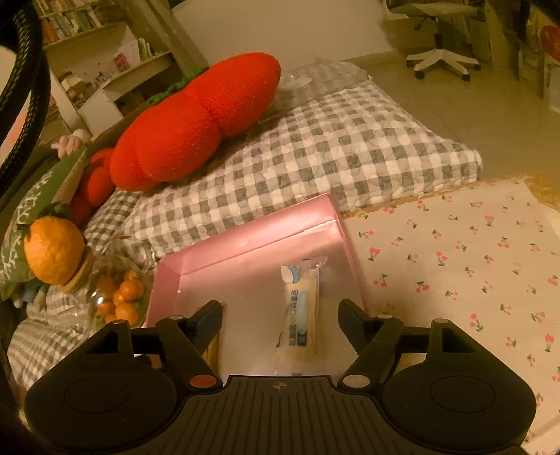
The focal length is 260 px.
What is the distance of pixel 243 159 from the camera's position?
1.220 ft

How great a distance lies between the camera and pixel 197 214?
36.7 centimetres

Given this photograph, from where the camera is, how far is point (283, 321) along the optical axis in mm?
264

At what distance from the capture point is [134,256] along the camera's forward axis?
1.287ft

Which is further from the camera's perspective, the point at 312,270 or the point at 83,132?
the point at 83,132

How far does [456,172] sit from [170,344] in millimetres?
358

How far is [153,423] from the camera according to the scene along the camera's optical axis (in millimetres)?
39

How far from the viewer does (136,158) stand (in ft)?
1.123

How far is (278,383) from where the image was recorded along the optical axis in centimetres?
5.6

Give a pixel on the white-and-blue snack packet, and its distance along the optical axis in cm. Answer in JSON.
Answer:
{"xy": [300, 308], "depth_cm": 23.6}

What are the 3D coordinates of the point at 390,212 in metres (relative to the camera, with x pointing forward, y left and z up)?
(0.300, -0.135, 0.036)

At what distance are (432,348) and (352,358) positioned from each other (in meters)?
0.164

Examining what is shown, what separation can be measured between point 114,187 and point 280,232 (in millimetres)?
577

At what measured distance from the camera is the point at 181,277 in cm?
37.2

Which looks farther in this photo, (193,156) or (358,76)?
(358,76)

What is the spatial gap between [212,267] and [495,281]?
13.81 inches

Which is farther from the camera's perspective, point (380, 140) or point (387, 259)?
point (380, 140)

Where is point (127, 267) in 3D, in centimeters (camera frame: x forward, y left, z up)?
(36.5, 24.5, -4.1)
